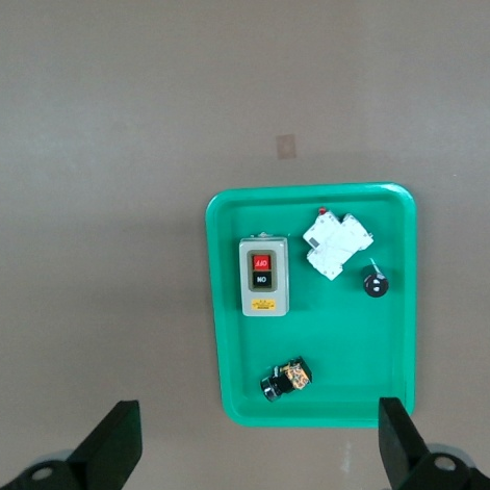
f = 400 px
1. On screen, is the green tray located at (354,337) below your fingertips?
no
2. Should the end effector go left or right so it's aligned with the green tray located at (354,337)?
right
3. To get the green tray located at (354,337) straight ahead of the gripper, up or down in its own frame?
down
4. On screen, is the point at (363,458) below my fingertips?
yes
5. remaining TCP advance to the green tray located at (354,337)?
0.390 m
